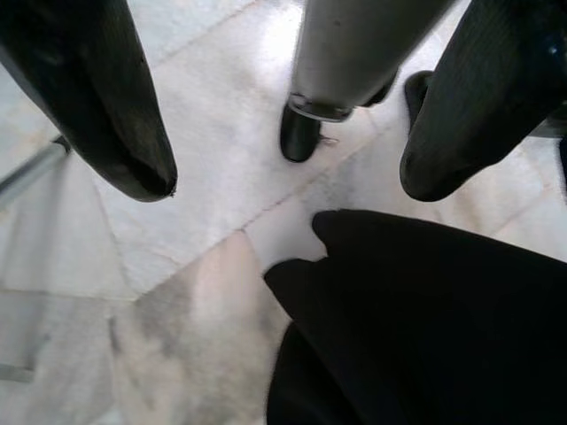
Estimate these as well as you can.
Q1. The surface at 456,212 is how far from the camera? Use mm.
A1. The depth is 616 mm.

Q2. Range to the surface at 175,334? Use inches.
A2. It's 24.1 in away.

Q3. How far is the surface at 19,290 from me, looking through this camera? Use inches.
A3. Estimated at 23.7 in.

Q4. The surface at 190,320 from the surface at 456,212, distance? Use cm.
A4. It comes to 50.7 cm.

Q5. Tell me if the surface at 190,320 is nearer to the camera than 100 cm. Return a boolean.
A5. true

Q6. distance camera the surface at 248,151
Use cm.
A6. About 60.6 cm from the camera.

